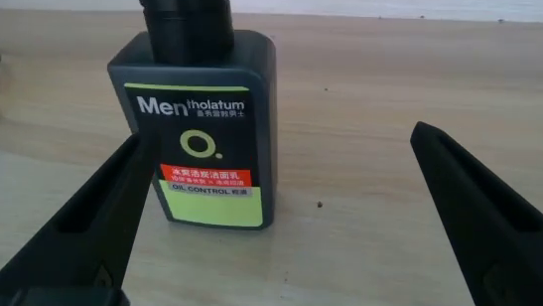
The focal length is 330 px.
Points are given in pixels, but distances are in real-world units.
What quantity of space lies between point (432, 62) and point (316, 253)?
0.753 ft

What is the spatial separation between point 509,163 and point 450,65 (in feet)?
0.404

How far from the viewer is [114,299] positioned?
0.059 meters

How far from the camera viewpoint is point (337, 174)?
212mm

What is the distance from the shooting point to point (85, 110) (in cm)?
26.6

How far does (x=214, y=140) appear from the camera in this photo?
14.3 cm

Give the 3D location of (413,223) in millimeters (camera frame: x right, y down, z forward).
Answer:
(80, 39, 184)

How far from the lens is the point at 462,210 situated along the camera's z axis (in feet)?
0.296

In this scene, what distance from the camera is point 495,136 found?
23.4 cm

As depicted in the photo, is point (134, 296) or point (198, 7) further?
point (134, 296)

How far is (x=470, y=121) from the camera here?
0.246 metres

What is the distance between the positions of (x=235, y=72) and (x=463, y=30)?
1.075 feet

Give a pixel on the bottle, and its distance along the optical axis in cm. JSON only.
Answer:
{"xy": [201, 139], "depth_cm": 14.3}

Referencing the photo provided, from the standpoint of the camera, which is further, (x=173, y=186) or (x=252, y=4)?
(x=252, y=4)

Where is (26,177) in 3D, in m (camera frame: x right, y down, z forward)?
(-0.164, 0.016, 0.213)

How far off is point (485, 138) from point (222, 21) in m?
0.207

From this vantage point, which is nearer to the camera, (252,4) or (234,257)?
(234,257)

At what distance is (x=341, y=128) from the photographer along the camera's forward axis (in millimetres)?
243
